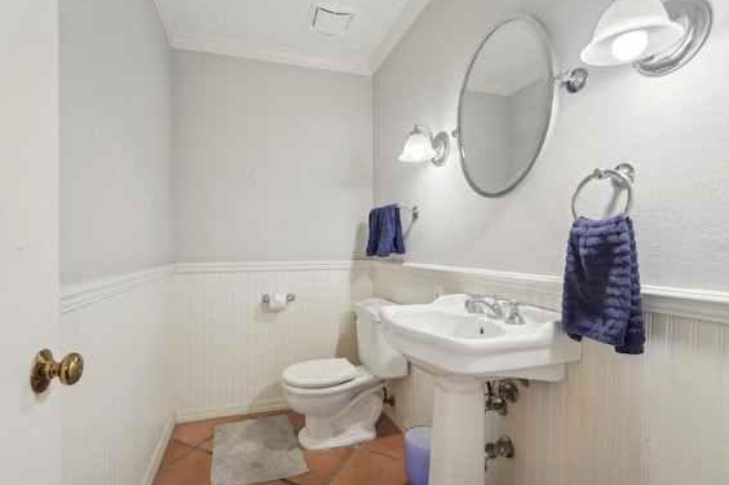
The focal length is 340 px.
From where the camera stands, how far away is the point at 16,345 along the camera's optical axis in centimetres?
46

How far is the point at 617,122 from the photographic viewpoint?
3.11ft

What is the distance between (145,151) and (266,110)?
97cm

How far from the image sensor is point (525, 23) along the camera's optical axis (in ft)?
4.02

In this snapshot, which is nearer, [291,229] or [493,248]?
[493,248]

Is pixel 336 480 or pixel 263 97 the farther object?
pixel 263 97

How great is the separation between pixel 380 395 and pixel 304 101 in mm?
1994

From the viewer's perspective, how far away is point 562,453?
1.07 m

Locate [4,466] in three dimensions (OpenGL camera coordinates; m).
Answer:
(-0.47, -0.29, -0.42)

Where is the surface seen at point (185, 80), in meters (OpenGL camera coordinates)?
(-1.14, 1.03, -2.14)

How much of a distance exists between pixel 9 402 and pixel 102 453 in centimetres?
77

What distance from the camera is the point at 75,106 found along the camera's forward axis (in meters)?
0.90

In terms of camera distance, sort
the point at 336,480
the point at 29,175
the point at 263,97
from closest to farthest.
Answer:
1. the point at 29,175
2. the point at 336,480
3. the point at 263,97

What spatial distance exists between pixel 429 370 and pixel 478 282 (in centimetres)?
48

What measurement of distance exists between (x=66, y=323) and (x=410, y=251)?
1576mm

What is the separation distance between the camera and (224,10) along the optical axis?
6.26 feet

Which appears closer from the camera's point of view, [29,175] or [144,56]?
[29,175]

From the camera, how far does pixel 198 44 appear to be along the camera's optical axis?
214 centimetres

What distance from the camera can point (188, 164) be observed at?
213 centimetres

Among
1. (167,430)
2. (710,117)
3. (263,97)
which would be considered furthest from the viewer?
(263,97)

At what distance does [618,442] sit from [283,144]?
222 centimetres

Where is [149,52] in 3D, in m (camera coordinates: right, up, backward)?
(-1.04, 0.91, -1.61)

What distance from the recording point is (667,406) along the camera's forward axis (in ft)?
2.73
